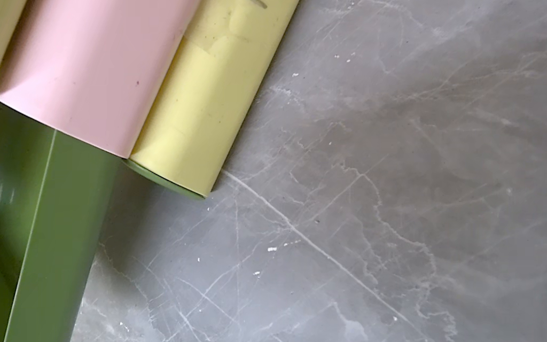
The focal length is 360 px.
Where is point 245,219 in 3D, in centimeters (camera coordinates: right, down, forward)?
(-2.0, 3.1, 24.4)

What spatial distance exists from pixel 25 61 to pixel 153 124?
0.074m

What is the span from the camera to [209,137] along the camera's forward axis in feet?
0.745

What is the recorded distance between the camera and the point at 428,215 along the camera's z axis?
201 mm

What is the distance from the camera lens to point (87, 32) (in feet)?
0.482

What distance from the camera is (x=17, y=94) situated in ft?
0.445

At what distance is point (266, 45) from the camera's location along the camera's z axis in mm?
239

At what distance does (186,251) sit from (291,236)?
0.082m

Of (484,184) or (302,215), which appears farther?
(302,215)

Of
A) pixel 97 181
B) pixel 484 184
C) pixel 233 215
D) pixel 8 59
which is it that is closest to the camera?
pixel 8 59

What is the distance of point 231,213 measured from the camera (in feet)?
0.820

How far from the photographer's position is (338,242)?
21.5 cm

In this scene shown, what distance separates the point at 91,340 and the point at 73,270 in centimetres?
14.2

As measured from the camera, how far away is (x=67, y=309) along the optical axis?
0.558 ft

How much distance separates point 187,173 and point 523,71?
0.584ft

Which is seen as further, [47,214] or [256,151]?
[256,151]

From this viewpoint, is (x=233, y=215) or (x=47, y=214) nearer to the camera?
(x=47, y=214)

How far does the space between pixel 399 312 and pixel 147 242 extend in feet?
0.597

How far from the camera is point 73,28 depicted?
143 mm

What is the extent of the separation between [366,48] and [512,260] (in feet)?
0.440

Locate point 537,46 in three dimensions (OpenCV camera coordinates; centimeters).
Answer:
(12.4, -5.6, 20.5)

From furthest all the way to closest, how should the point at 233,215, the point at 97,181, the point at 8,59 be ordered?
the point at 233,215 > the point at 97,181 > the point at 8,59

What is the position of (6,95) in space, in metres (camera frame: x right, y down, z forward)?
(-0.113, -0.030, 0.134)
